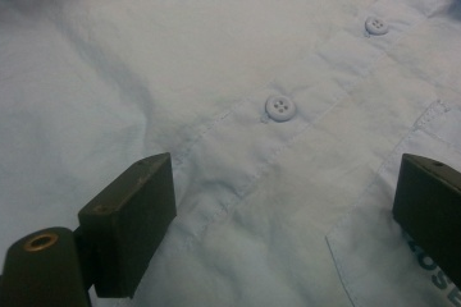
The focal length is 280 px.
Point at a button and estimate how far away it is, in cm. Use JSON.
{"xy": [281, 109], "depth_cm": 13.7}
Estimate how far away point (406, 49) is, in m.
0.163
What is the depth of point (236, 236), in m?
0.095
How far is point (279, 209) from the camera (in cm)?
10.0
